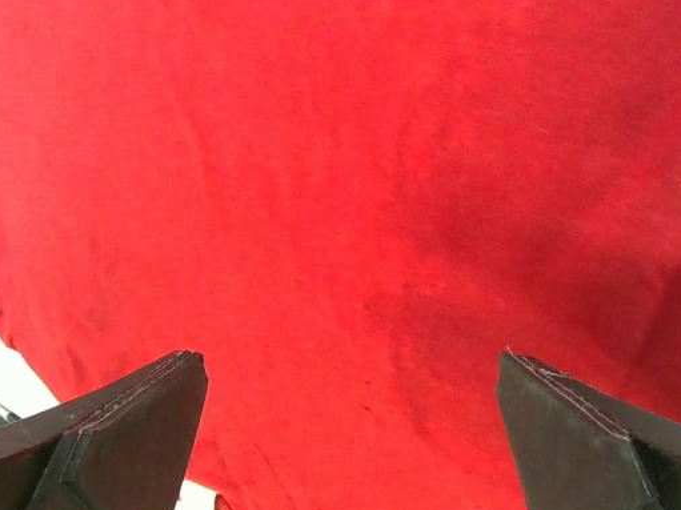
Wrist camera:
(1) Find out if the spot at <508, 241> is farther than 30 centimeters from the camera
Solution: no
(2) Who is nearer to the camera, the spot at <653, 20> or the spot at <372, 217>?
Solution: the spot at <653, 20>
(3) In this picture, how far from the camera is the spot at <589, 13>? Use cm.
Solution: 14.7 centimeters
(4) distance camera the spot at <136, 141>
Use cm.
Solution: 27.9 centimeters
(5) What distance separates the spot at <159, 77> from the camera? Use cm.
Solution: 25.6 centimeters
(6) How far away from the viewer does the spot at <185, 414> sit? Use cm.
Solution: 13.0 centimeters
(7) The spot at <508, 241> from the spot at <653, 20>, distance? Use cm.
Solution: 7.4 centimeters
